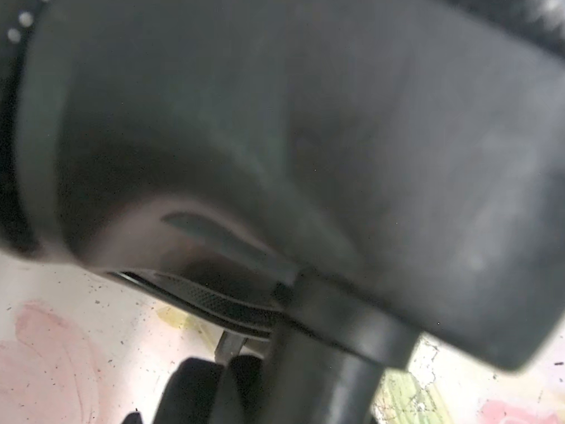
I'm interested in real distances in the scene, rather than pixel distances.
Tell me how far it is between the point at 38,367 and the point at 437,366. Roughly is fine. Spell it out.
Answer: Two hundred seventy-two millimetres.
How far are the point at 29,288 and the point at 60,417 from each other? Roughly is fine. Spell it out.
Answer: Eighty-six millimetres.
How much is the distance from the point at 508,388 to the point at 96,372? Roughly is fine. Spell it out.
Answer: Two hundred seventy-four millimetres.
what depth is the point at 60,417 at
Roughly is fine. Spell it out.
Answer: Two hundred forty-one millimetres.
